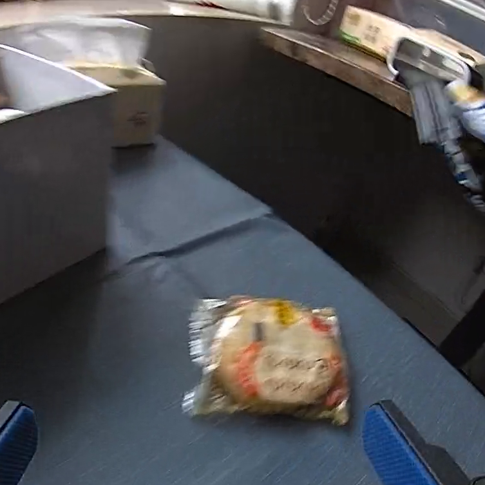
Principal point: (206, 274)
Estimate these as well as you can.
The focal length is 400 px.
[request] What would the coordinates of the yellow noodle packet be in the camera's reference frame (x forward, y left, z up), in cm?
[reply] [21.3, -3.6, -4.2]
